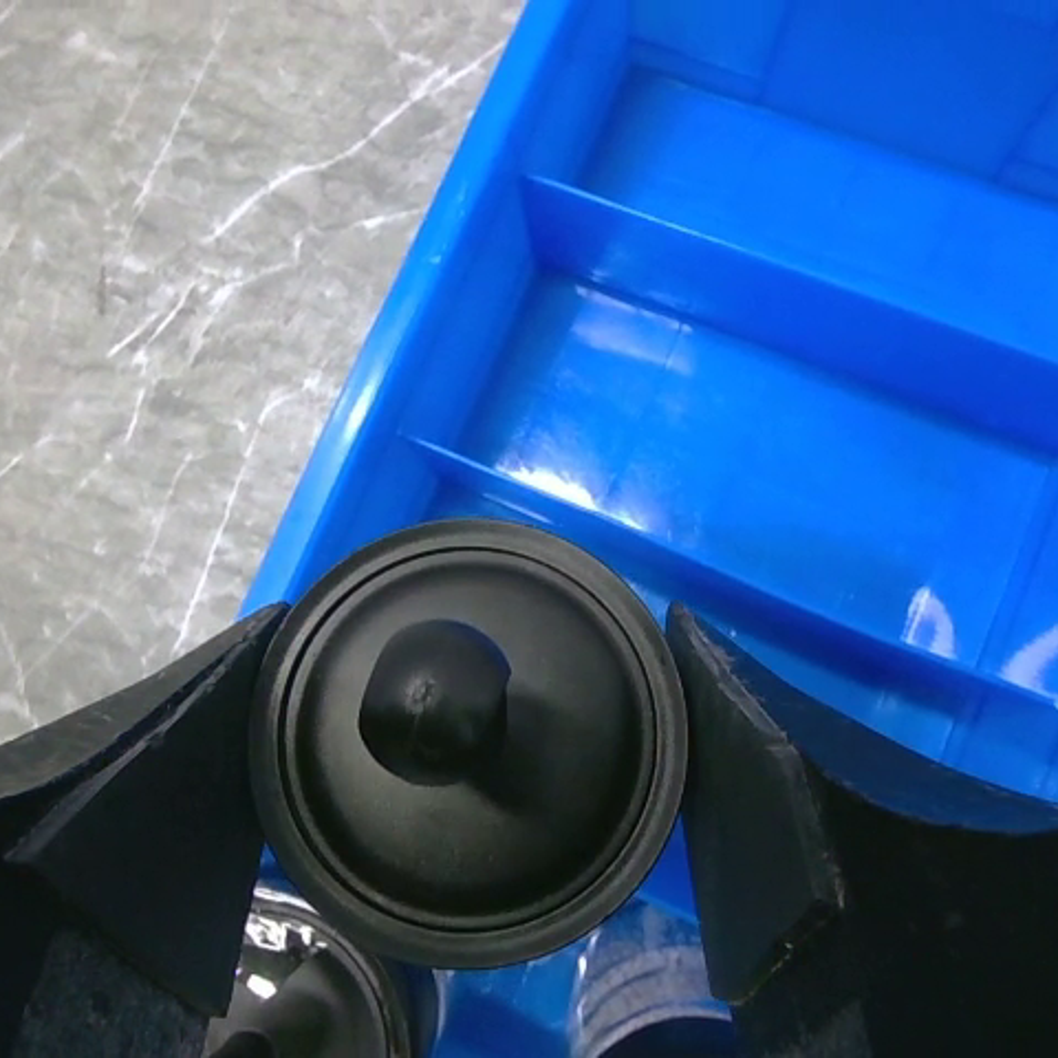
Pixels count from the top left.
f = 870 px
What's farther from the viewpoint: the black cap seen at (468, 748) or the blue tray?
The blue tray.

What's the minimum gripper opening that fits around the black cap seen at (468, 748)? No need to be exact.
6 cm.

